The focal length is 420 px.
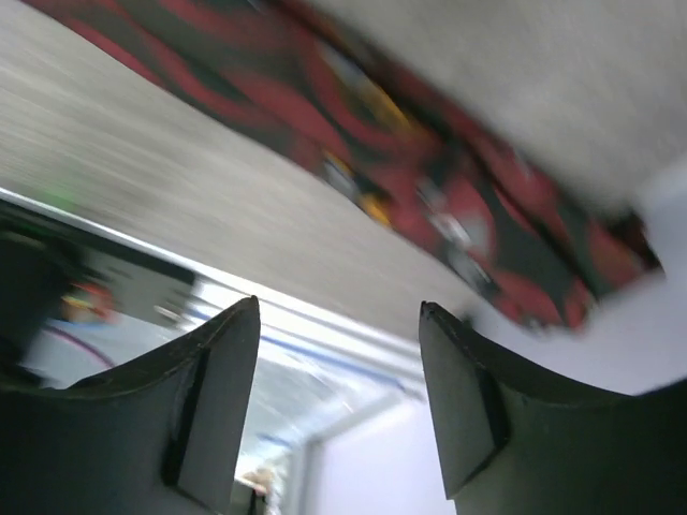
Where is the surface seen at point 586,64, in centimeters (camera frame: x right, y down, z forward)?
(8.5, -6.8, 14.7)

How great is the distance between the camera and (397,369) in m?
0.341

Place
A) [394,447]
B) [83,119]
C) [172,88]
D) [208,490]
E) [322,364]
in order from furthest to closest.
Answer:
[394,447]
[322,364]
[83,119]
[172,88]
[208,490]

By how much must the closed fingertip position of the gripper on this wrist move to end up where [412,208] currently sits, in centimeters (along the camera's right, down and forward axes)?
(3.4, -4.0, 4.5)

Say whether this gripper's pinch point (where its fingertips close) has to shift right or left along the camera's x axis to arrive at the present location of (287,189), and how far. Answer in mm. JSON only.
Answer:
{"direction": "left", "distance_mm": 26}

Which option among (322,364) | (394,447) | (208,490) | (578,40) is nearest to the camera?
(208,490)

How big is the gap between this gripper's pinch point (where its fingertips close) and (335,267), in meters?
0.104

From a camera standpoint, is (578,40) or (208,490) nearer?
(208,490)

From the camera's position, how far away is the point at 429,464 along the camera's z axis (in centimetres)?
34.3

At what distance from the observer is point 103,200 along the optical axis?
229mm

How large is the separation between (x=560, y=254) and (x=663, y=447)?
0.171 meters

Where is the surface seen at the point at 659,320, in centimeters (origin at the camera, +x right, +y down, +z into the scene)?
(15.7, 3.2, 20.8)

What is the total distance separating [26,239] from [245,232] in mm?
124

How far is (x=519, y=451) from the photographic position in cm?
6.5

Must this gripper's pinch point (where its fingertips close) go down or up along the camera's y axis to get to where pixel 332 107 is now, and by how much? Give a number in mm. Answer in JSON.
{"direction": "up", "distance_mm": 76}

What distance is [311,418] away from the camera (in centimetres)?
45.0

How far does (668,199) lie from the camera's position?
18.5 cm

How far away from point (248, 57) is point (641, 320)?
22.6 cm

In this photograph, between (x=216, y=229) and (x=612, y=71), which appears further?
(x=216, y=229)

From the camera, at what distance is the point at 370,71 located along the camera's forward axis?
158mm

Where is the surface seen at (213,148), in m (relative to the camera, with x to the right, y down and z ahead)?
(-0.061, -0.050, 0.194)

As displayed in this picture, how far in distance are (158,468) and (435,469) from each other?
1.028 feet

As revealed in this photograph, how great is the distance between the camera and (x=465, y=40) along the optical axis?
0.477 feet

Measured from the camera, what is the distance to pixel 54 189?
22.8 cm

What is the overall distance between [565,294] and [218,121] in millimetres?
179

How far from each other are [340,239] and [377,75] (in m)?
0.096

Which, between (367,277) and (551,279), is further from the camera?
(367,277)
